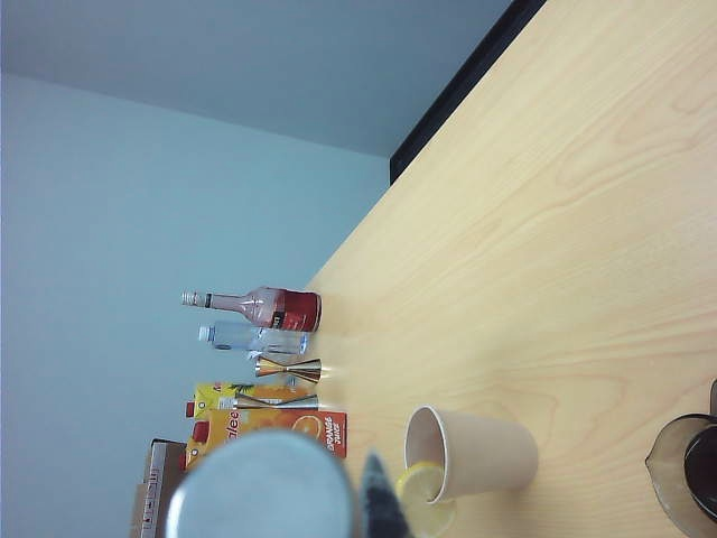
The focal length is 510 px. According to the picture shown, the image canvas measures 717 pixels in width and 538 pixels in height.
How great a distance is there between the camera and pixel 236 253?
2.24 m

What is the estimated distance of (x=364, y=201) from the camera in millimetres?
2651

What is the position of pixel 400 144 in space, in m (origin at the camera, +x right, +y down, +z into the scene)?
(0.189, -0.656, 2.707)

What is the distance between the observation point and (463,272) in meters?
0.58

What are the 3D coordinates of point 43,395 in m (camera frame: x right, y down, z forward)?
(-1.103, 0.438, 1.754)

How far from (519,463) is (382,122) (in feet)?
7.60

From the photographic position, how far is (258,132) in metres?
2.53

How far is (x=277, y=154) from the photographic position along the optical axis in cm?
253.2

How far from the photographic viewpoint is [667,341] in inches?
13.20

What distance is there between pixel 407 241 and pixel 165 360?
1.52 meters

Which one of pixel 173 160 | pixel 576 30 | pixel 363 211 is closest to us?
pixel 576 30

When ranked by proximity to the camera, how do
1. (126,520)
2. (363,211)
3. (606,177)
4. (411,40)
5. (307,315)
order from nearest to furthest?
(606,177)
(307,315)
(126,520)
(411,40)
(363,211)

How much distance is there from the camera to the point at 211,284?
2142mm

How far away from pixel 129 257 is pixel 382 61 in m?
1.33

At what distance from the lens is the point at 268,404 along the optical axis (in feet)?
3.41

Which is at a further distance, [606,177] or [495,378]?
[495,378]

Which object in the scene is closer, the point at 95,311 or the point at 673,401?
the point at 673,401

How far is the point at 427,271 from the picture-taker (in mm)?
664

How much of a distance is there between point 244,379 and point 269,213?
778mm

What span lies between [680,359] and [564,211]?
162mm

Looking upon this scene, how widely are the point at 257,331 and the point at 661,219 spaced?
3.129 ft

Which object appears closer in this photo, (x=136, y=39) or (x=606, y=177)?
(x=606, y=177)

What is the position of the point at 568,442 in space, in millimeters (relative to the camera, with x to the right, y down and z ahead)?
(160, 137, 402)
